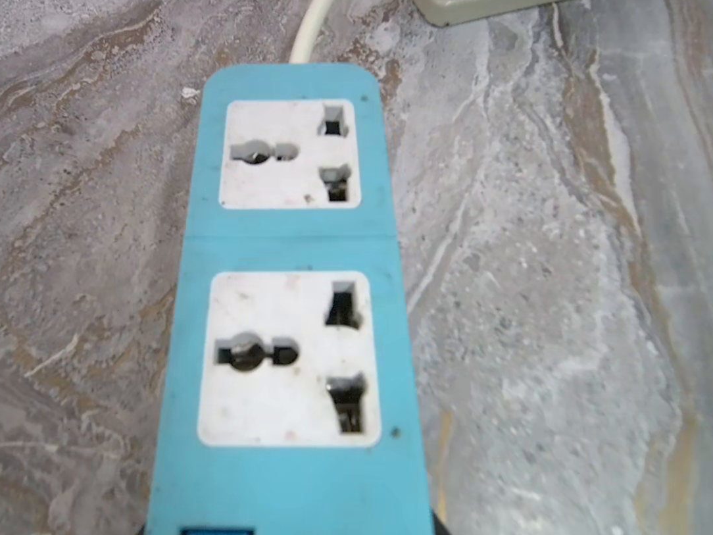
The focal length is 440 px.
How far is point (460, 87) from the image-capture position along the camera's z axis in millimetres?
173

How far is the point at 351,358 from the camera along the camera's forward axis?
0.084 meters

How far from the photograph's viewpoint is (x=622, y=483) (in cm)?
12.0

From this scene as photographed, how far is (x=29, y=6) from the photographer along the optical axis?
0.553 ft

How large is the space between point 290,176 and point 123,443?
77mm

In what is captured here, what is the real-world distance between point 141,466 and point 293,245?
0.066 m

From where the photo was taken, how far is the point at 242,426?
76mm

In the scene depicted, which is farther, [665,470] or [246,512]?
[665,470]

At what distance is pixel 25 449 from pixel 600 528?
0.472 ft

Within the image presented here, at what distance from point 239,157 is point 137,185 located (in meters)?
0.053

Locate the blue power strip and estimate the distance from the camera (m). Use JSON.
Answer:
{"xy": [298, 240], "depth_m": 0.095}

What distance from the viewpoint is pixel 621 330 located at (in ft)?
0.454

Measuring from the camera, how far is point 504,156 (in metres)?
0.161

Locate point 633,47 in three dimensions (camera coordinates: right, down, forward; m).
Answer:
(0.105, -0.080, 0.191)

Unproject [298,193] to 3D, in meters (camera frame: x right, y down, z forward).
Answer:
(-0.014, -0.016, 0.101)

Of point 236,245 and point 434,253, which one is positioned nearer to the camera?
point 236,245

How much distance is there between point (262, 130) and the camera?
0.356 ft

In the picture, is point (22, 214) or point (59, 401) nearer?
point (59, 401)
